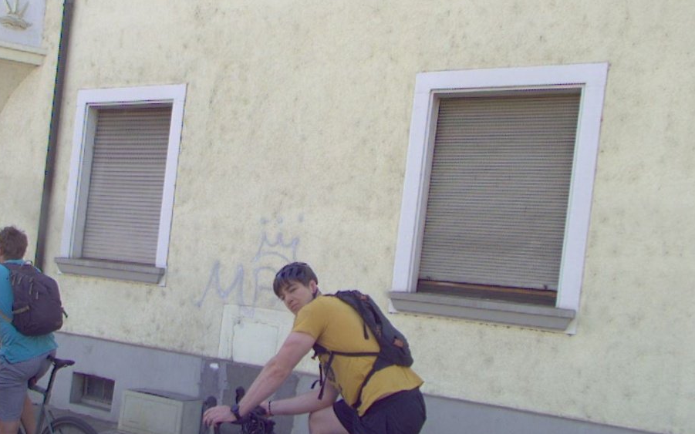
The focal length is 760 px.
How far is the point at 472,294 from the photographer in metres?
6.94

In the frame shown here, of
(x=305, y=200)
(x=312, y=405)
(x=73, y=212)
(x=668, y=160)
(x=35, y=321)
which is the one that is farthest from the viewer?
(x=73, y=212)

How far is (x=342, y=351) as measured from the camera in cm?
365

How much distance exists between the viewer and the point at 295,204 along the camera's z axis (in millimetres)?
7484

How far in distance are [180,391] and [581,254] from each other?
3951mm

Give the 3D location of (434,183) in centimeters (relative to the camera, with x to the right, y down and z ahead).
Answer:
(75, -27, 717)

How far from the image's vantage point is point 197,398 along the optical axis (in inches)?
295

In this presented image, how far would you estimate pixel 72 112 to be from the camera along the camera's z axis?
28.7 feet

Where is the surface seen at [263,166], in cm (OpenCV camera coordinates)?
(-85, -48, 767)

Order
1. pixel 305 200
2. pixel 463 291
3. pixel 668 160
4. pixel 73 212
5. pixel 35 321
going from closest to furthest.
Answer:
pixel 35 321 < pixel 668 160 < pixel 463 291 < pixel 305 200 < pixel 73 212

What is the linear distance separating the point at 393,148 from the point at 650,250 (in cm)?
224

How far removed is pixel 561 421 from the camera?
6.29m

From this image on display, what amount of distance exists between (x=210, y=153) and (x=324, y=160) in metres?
1.28

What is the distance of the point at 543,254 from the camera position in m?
6.76

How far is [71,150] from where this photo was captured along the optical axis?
8660 millimetres

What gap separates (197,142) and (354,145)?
1748 mm

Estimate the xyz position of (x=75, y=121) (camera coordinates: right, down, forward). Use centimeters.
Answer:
(-318, -110, 868)

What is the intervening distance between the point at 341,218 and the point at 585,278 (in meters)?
2.14

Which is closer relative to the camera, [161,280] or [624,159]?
[624,159]

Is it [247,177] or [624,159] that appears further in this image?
[247,177]

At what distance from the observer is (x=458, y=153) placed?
7.15 metres

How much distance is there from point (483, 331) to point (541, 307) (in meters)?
0.50

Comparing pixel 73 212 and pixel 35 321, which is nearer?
pixel 35 321
